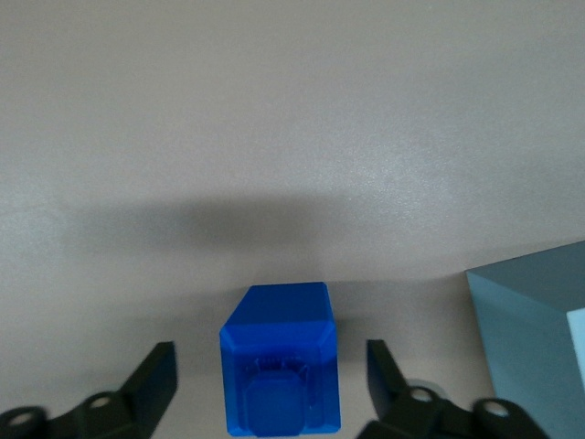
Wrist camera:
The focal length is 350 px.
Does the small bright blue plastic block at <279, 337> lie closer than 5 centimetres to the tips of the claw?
yes

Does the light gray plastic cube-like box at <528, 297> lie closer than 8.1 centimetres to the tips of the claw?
no

